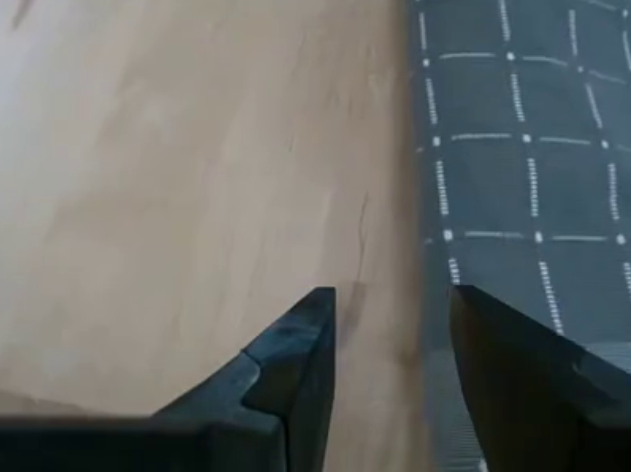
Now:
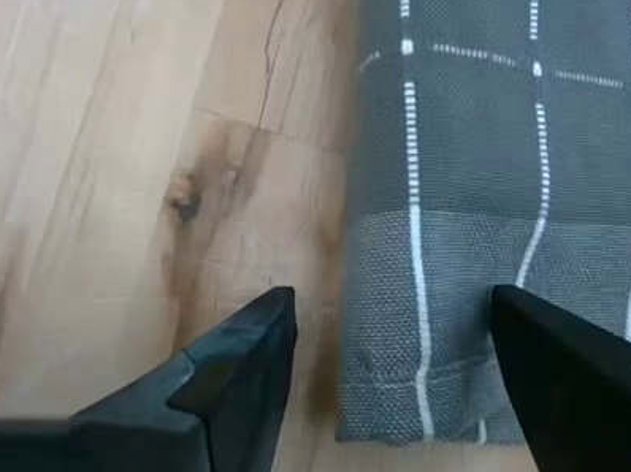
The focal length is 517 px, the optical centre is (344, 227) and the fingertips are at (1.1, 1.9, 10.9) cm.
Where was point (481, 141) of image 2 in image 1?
[502, 294]
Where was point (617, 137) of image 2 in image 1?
[602, 278]
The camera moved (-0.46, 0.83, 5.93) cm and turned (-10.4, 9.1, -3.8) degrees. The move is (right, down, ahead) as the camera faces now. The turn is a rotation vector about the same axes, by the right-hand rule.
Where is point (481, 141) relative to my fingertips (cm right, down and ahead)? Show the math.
Match in image 1: (502, 294)
Lens distortion: small
Without the rotation = (502, 294) rotated by (10.4, -9.1, 3.8) degrees = (413, 206)
Shift in x = 413 - 481 = -68 px
Pixels from centre = 413 - 344 = 69 px
Depth = (focal length * move right - pixels from centre * move ahead) / shift = (517 * (-0.46) - 69 * 5.93) / (-68) = (-237.82 - 409.17) / (-68) = -646.99 / (-68) = 9.5 cm
Right of the camera = (x - centre x) * depth / focal length = (481 - 344) * 9.5 / 517 = 2.5 cm
Down from the camera = (y - centre y) * depth / focal length = (141 - 227) * 9.5 / 517 = -1.6 cm
From the fingertips = (right, down, depth) - fingertips = (2.5, -1.6, 9.5) - (1.1, 1.9, 10.9) = (1.4, -3.5, -1.4) cm
Between the fingers? no
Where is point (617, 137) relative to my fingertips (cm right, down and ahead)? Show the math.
Match in image 1: (602, 278)
Lens distortion: small
Without the rotation = (602, 278) rotated by (10.4, -9.1, 3.8) degrees = (505, 197)
Shift in x = 505 - 617 = -112 px
Pixels from centre = 505 - 344 = 161 px
Depth = (focal length * move right - pixels from centre * move ahead) / shift = (517 * (-0.46) - 161 * 5.93) / (-112) = (-237.82 - 954.73) / (-112) = -1192.55 / (-112) = 10.6 cm
Right of the camera = (x - centre x) * depth / focal length = (617 - 344) * 10.6 / 517 = 5.6 cm
Down from the camera = (y - centre y) * depth / focal length = (137 - 227) * 10.6 / 517 = -1.8 cm
From the fingertips = (right, down, depth) - fingertips = (5.6, -1.8, 10.6) - (1.1, 1.9, 10.9) = (4.5, -3.7, -0.3) cm
Between the fingers? no
